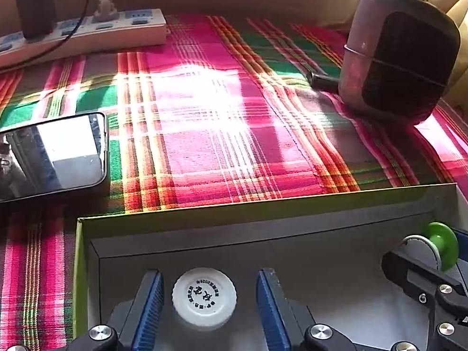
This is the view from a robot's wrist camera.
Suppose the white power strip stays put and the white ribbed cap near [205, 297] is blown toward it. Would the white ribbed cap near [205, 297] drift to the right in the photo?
No
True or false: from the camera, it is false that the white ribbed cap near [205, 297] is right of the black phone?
False
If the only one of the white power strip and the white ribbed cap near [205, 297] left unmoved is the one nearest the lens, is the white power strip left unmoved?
No
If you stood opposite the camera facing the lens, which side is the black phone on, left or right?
Right
